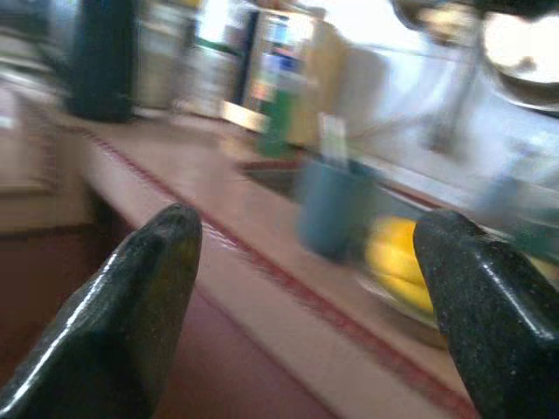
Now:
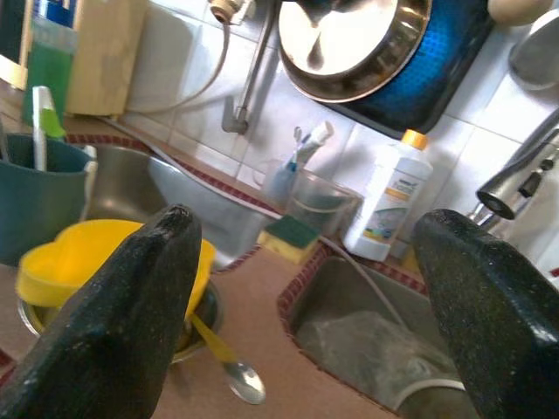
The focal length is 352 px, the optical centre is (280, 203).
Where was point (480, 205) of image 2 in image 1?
out of view
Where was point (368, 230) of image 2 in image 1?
out of view
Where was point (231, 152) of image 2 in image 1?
[430, 170]
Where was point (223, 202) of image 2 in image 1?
hidden
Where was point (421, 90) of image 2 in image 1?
out of view
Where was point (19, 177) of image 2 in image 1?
[344, 176]
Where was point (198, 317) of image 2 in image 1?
hidden
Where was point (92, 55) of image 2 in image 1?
[305, 94]
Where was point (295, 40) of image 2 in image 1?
[509, 50]
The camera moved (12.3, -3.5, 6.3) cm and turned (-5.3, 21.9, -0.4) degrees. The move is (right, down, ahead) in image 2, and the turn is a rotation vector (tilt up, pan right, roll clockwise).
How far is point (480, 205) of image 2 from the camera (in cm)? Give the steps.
In image 1: out of view, so can't triangulate
Depth by eye ~ 59.8 cm
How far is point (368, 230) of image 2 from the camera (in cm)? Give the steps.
In image 1: out of view, so can't triangulate
Depth by eye ~ 59.4 cm
